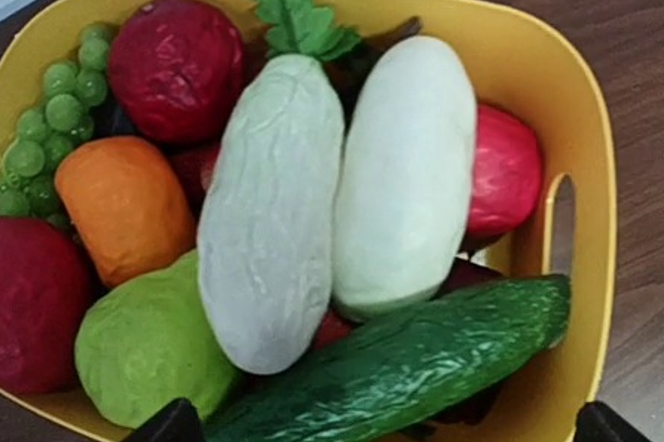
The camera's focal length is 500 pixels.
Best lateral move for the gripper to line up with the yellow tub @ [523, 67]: right.
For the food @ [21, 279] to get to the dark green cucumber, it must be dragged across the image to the right.
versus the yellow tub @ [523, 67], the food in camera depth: closer
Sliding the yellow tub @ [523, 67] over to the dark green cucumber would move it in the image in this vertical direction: down.
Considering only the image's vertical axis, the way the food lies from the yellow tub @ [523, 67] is down.
